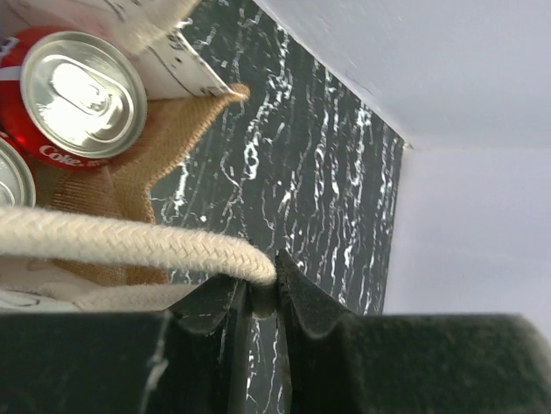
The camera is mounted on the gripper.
- From this vantage point, how far off is the spot at [547, 185]?
(a) 19.7cm
(b) 74.0cm
(c) 143.4cm
(d) 38.2cm
- (b)
- What distance is there between the spot at [245, 192] and the spot at [268, 393]?
(a) 40.1cm
(b) 28.5cm
- (b)
- which one closer to camera, the spot at [548, 162] or the spot at [300, 143]?
(a) the spot at [548, 162]
(b) the spot at [300, 143]
- (b)
